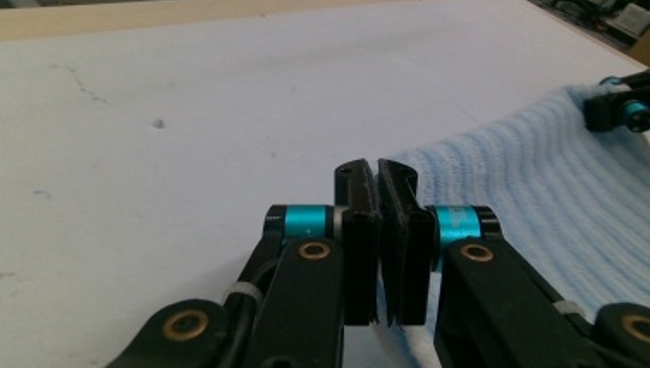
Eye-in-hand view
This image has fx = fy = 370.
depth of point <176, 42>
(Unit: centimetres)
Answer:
24.2 centimetres
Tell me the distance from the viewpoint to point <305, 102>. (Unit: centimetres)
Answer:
22.9 centimetres
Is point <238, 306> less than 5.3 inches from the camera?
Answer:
yes
